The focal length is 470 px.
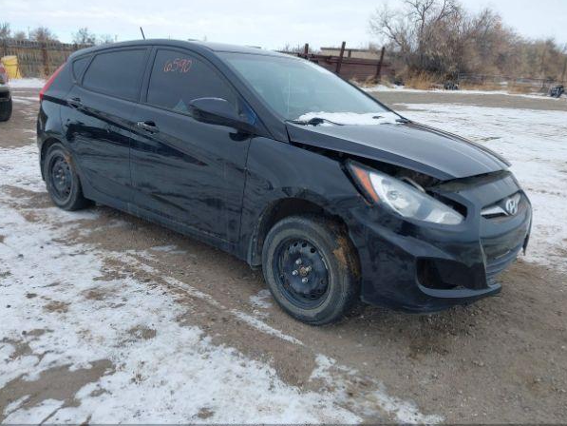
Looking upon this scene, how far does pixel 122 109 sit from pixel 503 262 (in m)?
3.10

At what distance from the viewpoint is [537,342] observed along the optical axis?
290cm

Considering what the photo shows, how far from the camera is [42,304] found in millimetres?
3041

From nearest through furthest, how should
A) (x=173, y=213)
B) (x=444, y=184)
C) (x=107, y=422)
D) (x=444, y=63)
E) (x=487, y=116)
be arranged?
(x=107, y=422)
(x=444, y=184)
(x=173, y=213)
(x=487, y=116)
(x=444, y=63)

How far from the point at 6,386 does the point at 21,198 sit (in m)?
3.33

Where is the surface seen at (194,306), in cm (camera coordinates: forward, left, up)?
(312, 59, -61)

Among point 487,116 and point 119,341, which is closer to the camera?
point 119,341

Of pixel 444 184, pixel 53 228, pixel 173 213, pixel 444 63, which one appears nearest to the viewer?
pixel 444 184

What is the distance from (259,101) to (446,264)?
62.2 inches

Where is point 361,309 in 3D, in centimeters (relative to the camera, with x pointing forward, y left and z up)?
(320, -53, -65)

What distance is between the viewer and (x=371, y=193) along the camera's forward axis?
8.46ft

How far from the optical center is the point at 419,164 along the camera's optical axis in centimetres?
264

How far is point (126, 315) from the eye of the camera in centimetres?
297

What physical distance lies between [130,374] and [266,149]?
4.94 feet

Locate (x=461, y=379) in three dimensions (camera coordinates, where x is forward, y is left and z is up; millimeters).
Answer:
(2530, -951, -892)

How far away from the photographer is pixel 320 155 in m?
2.80

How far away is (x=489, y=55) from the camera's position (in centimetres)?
4665

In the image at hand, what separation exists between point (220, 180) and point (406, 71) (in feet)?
113

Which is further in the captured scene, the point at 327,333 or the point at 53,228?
the point at 53,228

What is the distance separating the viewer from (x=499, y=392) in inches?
96.1

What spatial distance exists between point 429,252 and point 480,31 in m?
51.3

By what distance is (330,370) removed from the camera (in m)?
2.55

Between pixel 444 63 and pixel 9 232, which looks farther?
pixel 444 63
